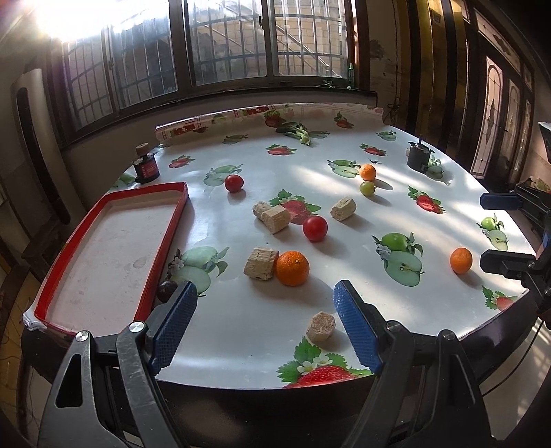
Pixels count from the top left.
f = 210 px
Measured from the camera, the black bottle at (146, 168) sits behind the dark plum at (167, 288) by 23.8 cm.
Going straight from the dark plum at (167, 288) to the green fruit at (366, 187) covers 33.7 cm.
Measured from the camera, the red-rimmed tray at (114, 248) is 27.7 cm away.
The distance of the point at (138, 277) from the black bottle at (146, 168) is about 31.4 cm.
Measured from the camera, the point at (430, 135) is 104.3 cm away.
The Euclidean distance from the red-rimmed tray at (114, 248) to the point at (318, 89) measures 148.7 cm.
Along the camera's viewing axis, the green fruit at (366, 187) is 33.4 cm out.
Of the point at (317, 70) and the point at (138, 277), the more remote from the camera is the point at (317, 70).
